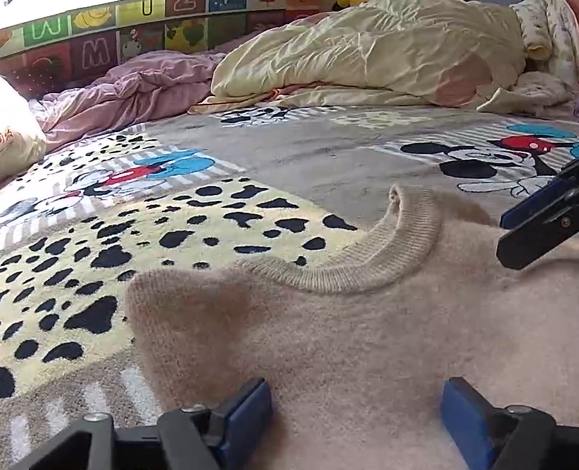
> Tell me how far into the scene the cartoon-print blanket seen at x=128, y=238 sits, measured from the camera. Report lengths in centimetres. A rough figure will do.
38 cm.
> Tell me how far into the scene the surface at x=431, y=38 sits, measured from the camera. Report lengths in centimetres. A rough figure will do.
90 cm.
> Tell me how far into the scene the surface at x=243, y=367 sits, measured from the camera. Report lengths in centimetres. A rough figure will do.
16 cm.
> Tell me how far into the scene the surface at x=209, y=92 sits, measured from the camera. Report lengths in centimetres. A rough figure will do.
120 cm.
